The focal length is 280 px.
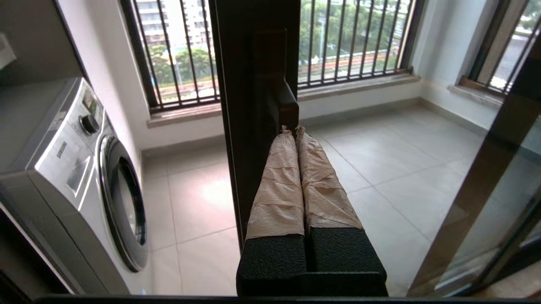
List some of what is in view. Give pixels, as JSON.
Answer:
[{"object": "glass balcony door", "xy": [253, 106]}]

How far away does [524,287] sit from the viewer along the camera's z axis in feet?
3.948

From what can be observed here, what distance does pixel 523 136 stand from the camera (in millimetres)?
616

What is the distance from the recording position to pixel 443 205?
162.8 cm

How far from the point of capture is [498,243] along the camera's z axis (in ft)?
3.213

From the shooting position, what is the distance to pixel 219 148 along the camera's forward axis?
1918mm

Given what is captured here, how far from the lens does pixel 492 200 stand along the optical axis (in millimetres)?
752

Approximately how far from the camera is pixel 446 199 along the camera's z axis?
65.85 inches

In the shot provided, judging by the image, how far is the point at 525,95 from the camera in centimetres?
59.0
